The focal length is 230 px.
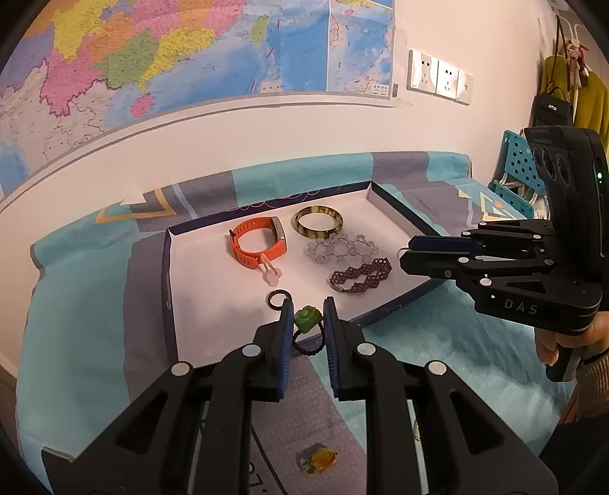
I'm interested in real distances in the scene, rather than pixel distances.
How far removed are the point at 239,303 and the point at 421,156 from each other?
0.473 meters

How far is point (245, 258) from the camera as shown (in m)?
0.233

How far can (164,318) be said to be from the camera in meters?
0.158

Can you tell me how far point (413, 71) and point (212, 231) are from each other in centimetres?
45.9

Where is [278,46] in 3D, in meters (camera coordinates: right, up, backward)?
(-0.040, 0.279, -0.237)

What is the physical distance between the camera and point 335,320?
9.7 centimetres

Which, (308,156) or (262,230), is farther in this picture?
(308,156)

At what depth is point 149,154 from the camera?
0.262 m

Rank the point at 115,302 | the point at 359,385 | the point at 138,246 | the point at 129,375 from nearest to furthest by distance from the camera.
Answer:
the point at 359,385 → the point at 129,375 → the point at 115,302 → the point at 138,246

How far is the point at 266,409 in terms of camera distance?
0.140 m

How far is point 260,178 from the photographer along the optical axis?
1.121 feet

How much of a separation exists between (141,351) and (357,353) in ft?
0.647

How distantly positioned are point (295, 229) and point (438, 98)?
1.467ft

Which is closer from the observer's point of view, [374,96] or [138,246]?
[138,246]

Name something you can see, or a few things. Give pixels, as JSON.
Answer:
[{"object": "horn-coloured bangle", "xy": [319, 224]}, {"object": "green rose ring", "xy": [306, 320]}, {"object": "orange watch band", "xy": [259, 243]}, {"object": "black ring", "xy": [276, 299]}, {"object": "clear bead bracelet", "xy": [340, 247]}, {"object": "purple bead bracelet", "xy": [359, 276]}]

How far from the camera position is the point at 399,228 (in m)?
0.303

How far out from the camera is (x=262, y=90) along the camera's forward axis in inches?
10.86

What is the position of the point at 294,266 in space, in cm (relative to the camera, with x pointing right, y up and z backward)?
(-1.2, -2.2, -24.5)
